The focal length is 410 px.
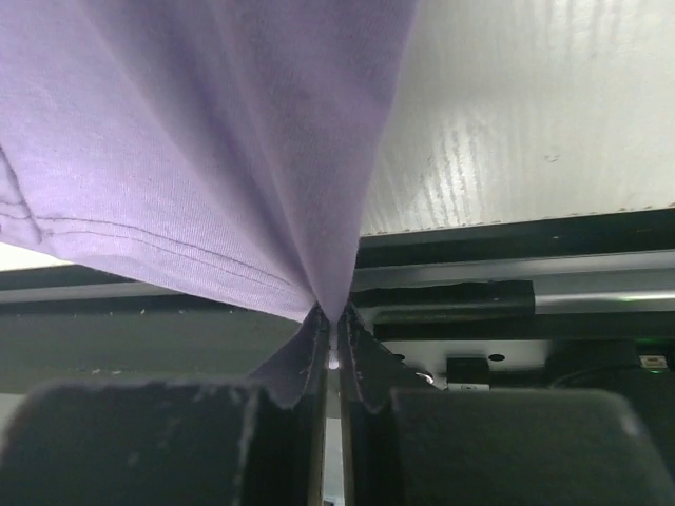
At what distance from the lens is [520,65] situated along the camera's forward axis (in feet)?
0.323

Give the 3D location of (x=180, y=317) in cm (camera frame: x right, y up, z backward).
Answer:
(-8.5, -3.1, -21.4)

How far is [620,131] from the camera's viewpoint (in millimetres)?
106

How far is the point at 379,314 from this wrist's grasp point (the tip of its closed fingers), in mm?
26

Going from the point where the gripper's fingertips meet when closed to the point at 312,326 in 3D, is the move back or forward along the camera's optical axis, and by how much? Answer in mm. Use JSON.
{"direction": "back", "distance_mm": 38}

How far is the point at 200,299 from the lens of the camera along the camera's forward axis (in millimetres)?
198

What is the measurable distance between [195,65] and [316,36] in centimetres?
3.7

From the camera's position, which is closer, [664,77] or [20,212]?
[664,77]

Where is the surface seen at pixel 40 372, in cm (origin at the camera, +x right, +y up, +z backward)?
(-22.9, -8.5, -30.3)

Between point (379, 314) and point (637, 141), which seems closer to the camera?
point (637, 141)

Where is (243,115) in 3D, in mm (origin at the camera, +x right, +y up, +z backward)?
(-28, 41, -115)

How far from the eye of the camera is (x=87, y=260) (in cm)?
18.0

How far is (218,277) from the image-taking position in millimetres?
167

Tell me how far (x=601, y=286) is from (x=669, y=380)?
3.5 cm

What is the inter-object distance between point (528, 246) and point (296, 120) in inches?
3.67

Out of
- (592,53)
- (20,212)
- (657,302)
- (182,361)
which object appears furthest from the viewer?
(182,361)

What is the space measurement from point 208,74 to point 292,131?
0.027 m

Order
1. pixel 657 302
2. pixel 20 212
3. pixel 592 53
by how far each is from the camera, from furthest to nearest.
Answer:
pixel 20 212, pixel 657 302, pixel 592 53

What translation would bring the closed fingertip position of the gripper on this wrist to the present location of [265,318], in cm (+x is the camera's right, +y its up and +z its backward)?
(-3.6, -1.1, -4.8)

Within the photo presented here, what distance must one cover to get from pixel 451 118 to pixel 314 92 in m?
0.038

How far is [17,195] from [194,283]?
0.079 metres

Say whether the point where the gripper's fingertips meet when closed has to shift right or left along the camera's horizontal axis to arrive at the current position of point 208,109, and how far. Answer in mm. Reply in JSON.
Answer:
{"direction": "left", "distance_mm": 37}

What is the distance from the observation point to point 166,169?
0.138 m

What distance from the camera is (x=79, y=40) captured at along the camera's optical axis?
107mm

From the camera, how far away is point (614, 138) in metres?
0.108

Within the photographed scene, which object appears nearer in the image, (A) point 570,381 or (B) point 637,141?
(B) point 637,141

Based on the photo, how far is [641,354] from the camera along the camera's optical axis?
0.136m
